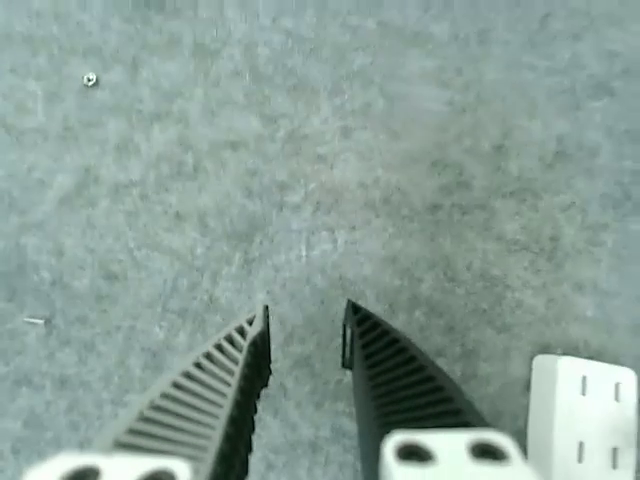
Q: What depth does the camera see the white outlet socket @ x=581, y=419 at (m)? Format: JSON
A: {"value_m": 0.144}
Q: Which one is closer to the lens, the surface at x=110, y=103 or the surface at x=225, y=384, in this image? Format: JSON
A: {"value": "surface at x=225, y=384"}
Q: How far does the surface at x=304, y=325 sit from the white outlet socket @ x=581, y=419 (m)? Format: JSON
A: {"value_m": 0.093}
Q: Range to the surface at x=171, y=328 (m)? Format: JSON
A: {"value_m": 0.152}
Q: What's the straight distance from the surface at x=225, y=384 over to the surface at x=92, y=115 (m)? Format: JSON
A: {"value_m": 0.127}
